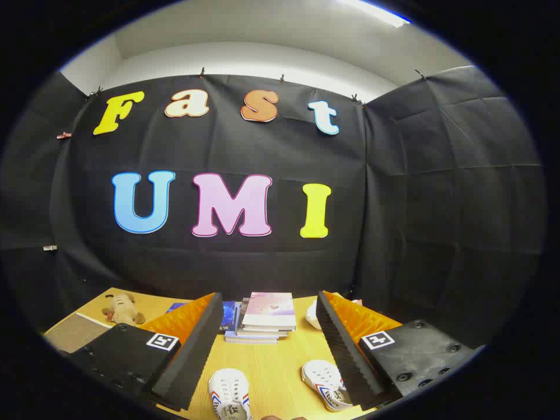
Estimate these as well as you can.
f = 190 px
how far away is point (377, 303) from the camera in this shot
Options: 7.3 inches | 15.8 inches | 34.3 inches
34.3 inches
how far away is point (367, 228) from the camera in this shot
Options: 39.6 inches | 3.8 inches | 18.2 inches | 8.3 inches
39.6 inches
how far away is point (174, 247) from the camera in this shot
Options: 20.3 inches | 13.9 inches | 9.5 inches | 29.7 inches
29.7 inches
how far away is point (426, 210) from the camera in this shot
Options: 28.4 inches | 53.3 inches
28.4 inches
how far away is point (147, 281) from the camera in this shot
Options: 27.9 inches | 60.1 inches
27.9 inches
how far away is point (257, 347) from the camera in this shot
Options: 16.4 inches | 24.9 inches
16.4 inches
